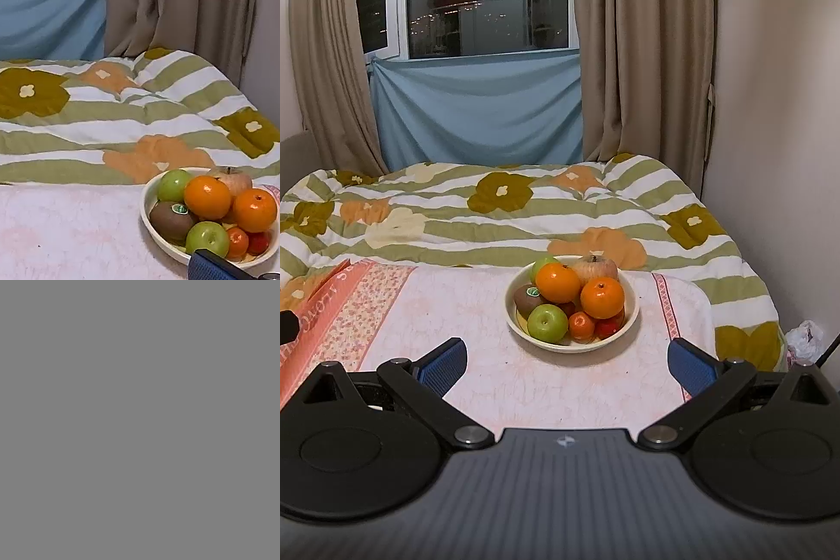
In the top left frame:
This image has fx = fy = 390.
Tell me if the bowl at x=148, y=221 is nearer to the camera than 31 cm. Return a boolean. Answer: False
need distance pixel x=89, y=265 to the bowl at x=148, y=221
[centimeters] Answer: 8.9 cm
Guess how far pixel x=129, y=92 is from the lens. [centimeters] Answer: 130.0 cm
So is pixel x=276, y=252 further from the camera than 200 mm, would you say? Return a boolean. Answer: True
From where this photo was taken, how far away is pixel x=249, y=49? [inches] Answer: 65.9 in
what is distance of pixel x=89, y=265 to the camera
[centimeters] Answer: 44.3 cm
